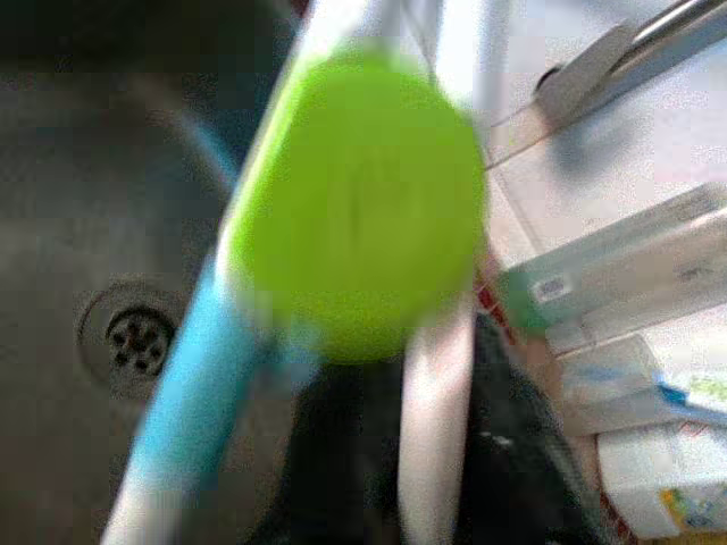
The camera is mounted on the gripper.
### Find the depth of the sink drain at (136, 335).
Approximately 30.0 cm.

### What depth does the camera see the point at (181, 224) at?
Approximately 35.1 cm.

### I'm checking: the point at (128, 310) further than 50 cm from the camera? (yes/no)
No.

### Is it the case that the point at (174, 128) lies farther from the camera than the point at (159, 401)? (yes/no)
Yes.

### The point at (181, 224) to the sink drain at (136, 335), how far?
Approximately 9.4 cm.

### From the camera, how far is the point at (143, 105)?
Approximately 34.9 cm.

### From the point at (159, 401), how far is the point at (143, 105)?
Approximately 34.3 cm.

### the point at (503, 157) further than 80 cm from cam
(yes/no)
No.

